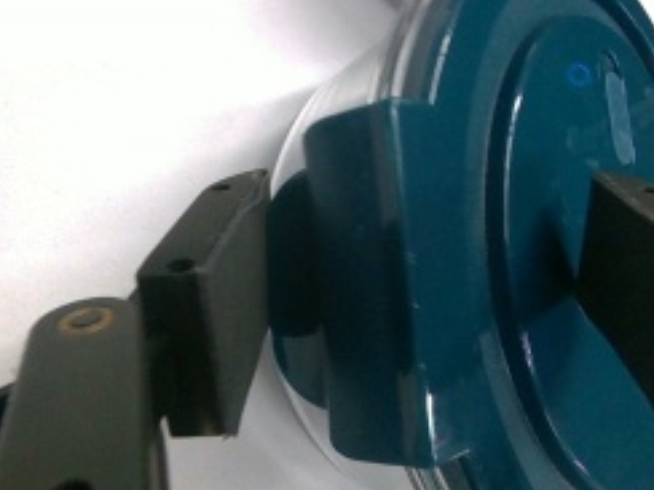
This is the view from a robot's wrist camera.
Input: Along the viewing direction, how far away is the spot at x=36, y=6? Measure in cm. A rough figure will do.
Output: 13 cm
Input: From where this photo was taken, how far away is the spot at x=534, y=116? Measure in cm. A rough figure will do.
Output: 10 cm
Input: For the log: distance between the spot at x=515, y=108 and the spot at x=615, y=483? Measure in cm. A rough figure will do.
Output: 7 cm
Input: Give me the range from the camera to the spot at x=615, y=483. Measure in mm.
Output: 106 mm
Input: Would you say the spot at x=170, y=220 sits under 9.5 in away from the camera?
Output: yes
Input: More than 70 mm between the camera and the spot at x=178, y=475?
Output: yes
